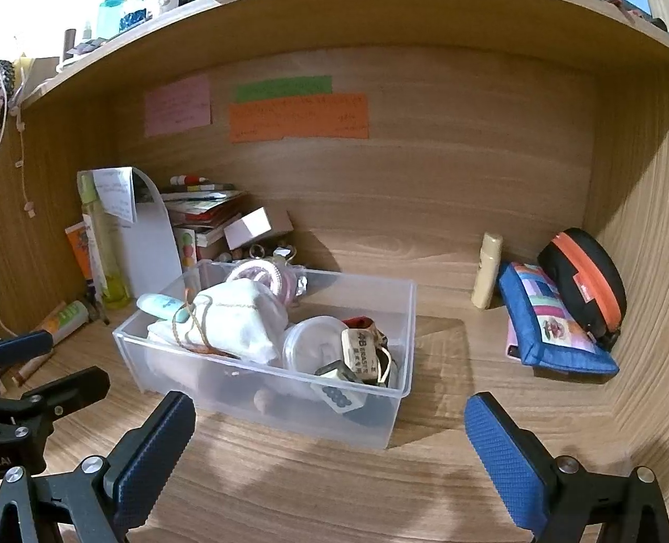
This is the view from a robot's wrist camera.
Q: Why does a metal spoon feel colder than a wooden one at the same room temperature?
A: Metal conducts heat away from your hand faster than wood does.
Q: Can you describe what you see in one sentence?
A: A wooden shelf holds a clear bin of small items, with books and bottles on the left, two pouches on the right, paper notes on the back panel, and black gripper parts in the foreground.
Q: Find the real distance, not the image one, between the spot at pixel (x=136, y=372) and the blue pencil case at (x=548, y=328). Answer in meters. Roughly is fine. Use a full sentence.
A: The distance separating the spot at pixel (x=136, y=372) and the blue pencil case at (x=548, y=328) is roughly 0.41 metres.
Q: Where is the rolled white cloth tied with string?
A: It is in the clear plastic bin.
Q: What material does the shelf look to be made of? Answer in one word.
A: Wood
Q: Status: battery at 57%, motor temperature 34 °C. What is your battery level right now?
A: My battery is at 57%.
